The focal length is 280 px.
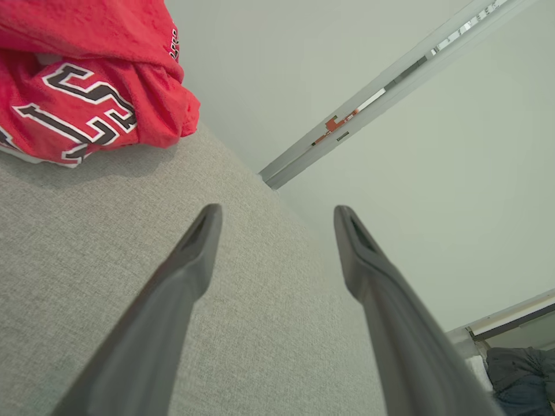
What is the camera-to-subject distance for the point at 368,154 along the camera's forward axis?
2.463 ft

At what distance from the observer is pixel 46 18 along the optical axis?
0.480 ft

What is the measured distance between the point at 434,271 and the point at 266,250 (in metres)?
0.86

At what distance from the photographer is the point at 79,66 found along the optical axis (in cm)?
17.2

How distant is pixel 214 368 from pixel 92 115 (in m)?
0.20

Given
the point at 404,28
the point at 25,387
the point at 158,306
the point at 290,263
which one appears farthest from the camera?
the point at 404,28

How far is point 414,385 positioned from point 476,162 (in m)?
0.87

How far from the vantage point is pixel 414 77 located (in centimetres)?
64.0

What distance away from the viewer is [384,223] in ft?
2.88

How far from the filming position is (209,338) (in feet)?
0.72

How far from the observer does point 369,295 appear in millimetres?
77

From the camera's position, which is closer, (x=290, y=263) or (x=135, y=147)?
(x=135, y=147)

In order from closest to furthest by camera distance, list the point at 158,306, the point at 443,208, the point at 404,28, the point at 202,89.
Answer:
the point at 158,306 → the point at 404,28 → the point at 202,89 → the point at 443,208

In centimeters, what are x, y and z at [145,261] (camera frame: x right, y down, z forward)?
(-10.0, 4.0, 21.2)

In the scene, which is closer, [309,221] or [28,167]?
[28,167]

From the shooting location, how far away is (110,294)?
18.2 centimetres

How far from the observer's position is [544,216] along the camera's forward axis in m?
0.84

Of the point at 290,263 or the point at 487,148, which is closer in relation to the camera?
the point at 290,263

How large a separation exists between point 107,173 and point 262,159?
22.19 inches

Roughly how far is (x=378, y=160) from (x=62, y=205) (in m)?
0.72

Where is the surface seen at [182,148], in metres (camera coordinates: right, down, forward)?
(-0.112, -0.071, 0.329)

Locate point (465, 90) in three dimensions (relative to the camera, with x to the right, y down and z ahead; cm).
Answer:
(43.9, -27.5, 65.1)

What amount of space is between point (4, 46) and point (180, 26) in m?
0.54
